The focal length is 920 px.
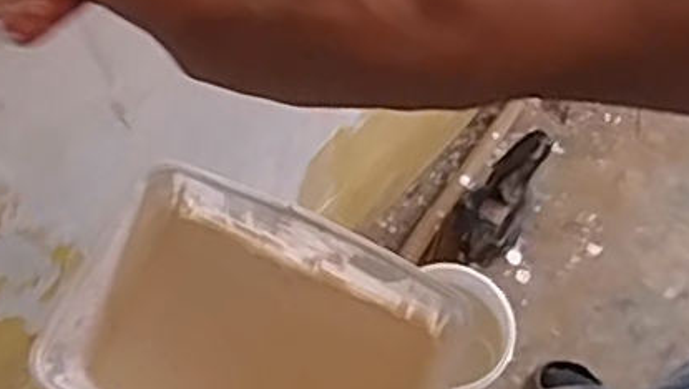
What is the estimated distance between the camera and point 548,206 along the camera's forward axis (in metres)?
1.429

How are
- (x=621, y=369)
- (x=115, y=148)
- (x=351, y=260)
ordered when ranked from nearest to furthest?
(x=351, y=260) → (x=115, y=148) → (x=621, y=369)

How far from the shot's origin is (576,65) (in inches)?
13.43

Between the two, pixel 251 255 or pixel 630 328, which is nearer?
pixel 251 255

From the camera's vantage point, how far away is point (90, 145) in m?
0.593

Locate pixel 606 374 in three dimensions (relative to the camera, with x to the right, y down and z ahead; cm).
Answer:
(39.3, 27.0, 136.9)

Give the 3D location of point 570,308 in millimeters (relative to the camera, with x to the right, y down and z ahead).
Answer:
(348, 175, 1412)

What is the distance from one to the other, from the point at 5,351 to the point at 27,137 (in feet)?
0.764

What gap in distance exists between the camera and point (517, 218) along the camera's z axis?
141.9 cm

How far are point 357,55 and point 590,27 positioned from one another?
86 mm

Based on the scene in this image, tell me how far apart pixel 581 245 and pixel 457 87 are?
1.142 meters

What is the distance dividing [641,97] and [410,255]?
1.081m

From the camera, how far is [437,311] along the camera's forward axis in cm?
42.4

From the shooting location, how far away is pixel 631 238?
4.708ft

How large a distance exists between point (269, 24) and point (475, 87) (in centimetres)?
8.1

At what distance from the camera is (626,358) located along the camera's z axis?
4.548ft

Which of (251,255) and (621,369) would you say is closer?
(251,255)

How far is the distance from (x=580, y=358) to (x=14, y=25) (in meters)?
1.216

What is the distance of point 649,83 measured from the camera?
1.200 ft

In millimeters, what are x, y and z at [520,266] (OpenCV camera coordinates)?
(274, 113, 1431)

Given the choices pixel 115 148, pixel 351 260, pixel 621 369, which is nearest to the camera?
pixel 351 260

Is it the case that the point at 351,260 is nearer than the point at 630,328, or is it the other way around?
the point at 351,260

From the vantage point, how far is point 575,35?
337 millimetres
